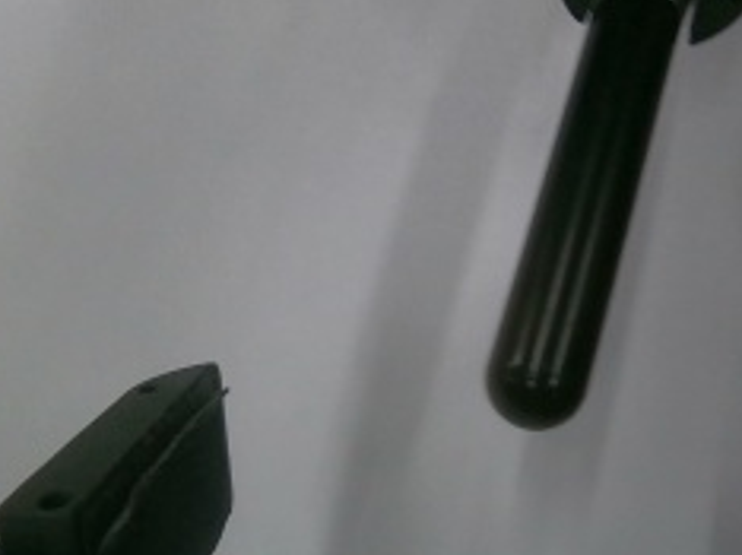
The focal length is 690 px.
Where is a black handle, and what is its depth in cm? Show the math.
Position in the image: (575, 236)
Endpoints: (540, 196), (626, 218)
Apparent span = √((626 - 540)² + (218 - 196)²) = 89 px
Physical span ≈ 1.5 cm
Depth = focal length × physical span / apparent span = 690 × 1.5 / 89 = 11.6 cm
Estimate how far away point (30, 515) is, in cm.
6.2
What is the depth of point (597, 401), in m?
0.158
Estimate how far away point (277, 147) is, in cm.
17.5
